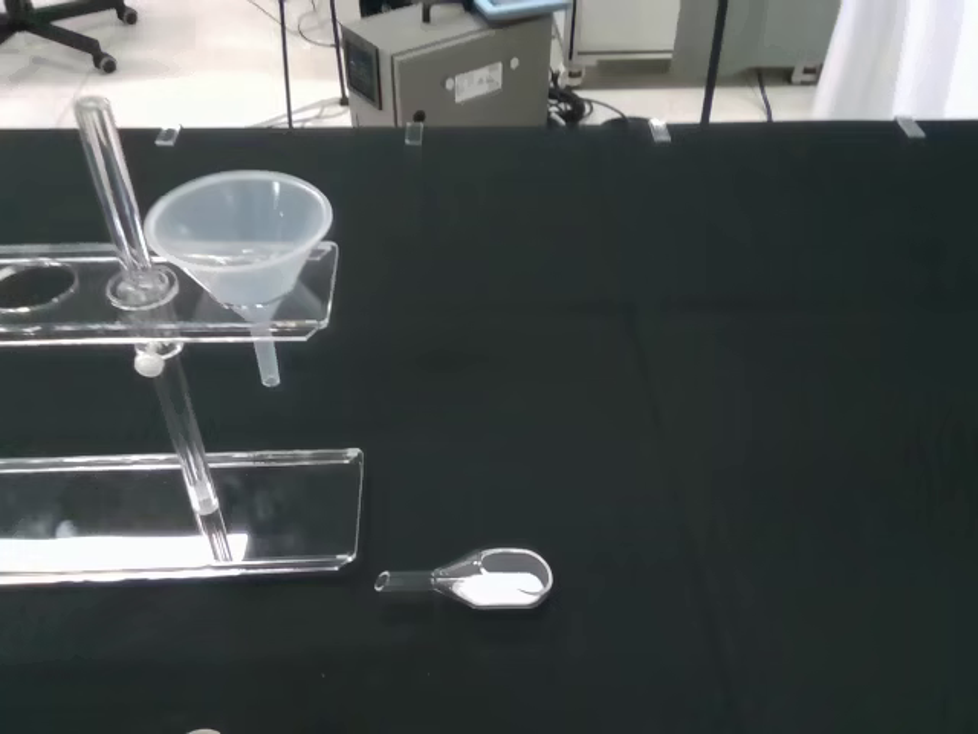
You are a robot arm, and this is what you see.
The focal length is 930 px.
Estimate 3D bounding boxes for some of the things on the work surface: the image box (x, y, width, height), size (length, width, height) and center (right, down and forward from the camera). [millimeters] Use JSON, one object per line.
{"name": "clear spoon with powder", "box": [374, 547, 179, 62], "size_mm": [106, 30, 17], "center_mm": [-15, 131, 566]}

